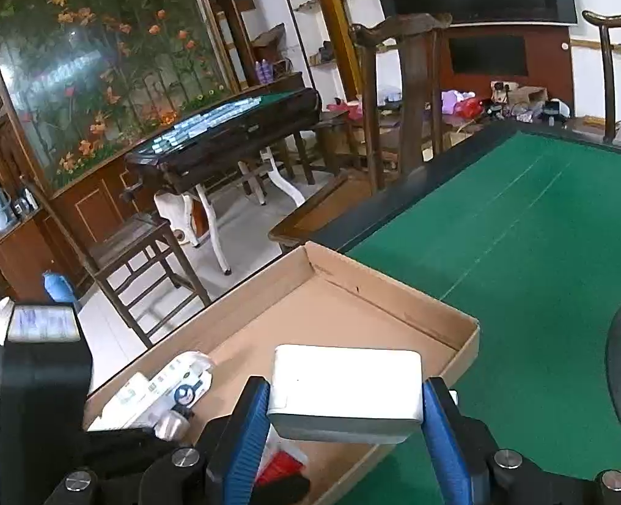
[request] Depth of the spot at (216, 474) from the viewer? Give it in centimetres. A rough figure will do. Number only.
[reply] 7
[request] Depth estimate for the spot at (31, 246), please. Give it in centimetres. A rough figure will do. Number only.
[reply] 212
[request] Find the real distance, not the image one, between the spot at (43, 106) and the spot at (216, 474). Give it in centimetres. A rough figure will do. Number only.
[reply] 305
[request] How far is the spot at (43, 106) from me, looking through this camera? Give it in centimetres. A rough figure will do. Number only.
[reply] 210
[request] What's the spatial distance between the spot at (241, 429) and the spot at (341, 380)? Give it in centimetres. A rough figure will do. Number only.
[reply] 4
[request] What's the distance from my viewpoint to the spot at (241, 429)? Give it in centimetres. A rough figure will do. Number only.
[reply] 9
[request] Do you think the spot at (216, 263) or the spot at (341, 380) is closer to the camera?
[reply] spot at (341, 380)
